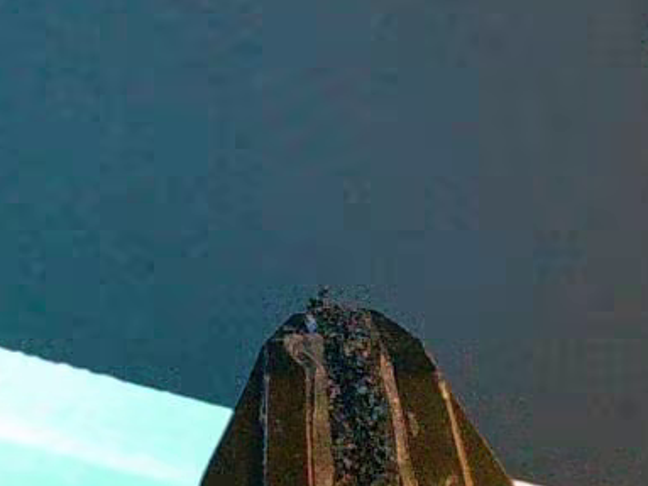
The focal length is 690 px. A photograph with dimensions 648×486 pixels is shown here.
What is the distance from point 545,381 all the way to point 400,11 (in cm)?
9.3

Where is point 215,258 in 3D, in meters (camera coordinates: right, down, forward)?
(-0.025, 0.004, 0.155)

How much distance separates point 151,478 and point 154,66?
0.093m

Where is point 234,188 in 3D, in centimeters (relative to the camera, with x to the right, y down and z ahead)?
(-2.1, -1.3, 15.8)

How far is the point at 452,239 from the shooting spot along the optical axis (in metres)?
0.161

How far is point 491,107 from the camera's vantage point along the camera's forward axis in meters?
0.166

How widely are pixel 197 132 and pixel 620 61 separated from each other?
102 mm

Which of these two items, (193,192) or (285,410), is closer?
(285,410)

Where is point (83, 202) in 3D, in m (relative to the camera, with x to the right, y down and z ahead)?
(-0.055, -0.009, 0.153)

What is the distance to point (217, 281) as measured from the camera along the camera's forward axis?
0.505 ft

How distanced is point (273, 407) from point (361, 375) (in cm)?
1.2

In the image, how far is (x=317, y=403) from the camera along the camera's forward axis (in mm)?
80

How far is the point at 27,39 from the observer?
0.515 feet

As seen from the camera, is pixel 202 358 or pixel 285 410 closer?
pixel 285 410

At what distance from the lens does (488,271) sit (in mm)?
161

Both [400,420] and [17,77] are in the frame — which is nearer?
[400,420]

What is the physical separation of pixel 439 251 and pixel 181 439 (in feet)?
0.234

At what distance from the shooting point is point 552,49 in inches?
6.65

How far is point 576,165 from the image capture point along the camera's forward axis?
166 millimetres

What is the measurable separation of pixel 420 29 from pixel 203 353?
92mm

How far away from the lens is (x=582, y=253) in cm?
16.3
